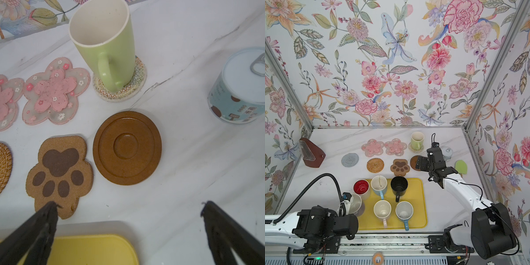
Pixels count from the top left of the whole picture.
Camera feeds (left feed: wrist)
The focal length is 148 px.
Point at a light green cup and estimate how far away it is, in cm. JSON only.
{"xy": [105, 43], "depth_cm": 17.2}
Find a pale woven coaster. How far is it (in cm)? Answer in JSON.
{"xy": [137, 89], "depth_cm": 26.4}
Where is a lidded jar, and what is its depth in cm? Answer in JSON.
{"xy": [252, 84], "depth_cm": 17.1}
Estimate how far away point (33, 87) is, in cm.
32.3
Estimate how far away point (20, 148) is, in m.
0.281
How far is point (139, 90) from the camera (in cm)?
26.8
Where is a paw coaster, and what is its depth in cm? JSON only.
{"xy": [59, 174], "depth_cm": 24.1}
